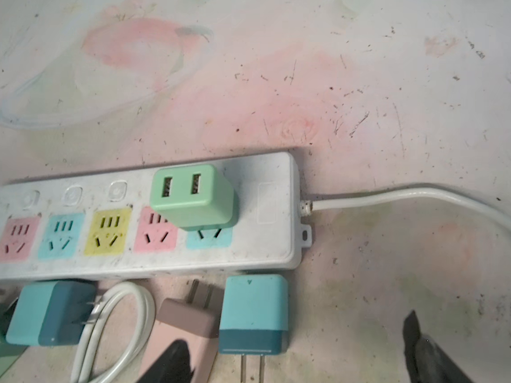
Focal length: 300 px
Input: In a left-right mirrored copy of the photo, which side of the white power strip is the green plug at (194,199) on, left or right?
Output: left
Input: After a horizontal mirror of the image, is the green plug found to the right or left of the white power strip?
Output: left
